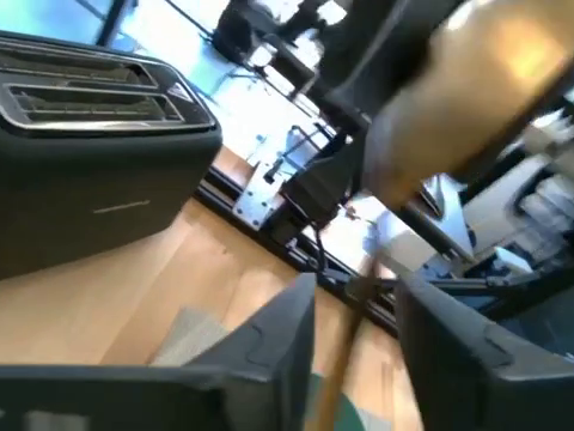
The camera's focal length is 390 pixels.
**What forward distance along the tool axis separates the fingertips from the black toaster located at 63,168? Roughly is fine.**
18 cm ahead.

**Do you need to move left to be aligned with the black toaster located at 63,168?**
yes

